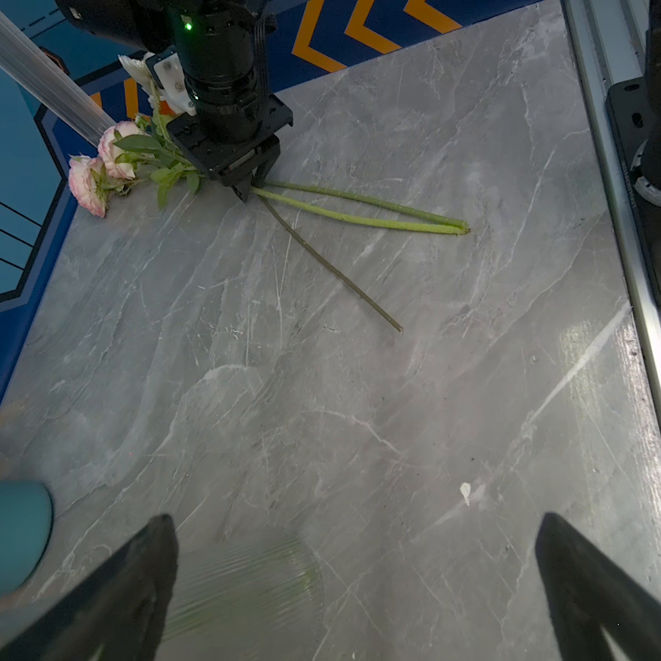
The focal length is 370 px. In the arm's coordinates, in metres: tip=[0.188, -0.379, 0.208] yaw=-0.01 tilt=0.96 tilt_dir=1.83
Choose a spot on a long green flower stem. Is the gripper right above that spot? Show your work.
Long green flower stem: at (383, 223)
Going straight down, the gripper lands at: (453, 520)
Gap right in the image ≈ -0.037 m
Gap up in the image ≈ 0.247 m
Image right, in the arm's axes = (cos(yaw), sin(yaw)) = (cos(-0.01), sin(-0.01)) = (1.000, -0.010)
Image up, in the arm's axes = (-sin(yaw), cos(yaw)) = (0.010, 1.000)
Move = gap right · image right + gap up · image up = -0.037 · (1.000, -0.010) + 0.247 · (0.010, 1.000) = (-0.035, 0.247) m
New position = tip + move = (0.188, -0.379) + (-0.035, 0.247) = (0.153, -0.132) m
Length of the move = √((-0.035)² + 0.247²) = 0.249 m
Lined up (within 0.02 m)? 0.249 ≥ 0.02, so no
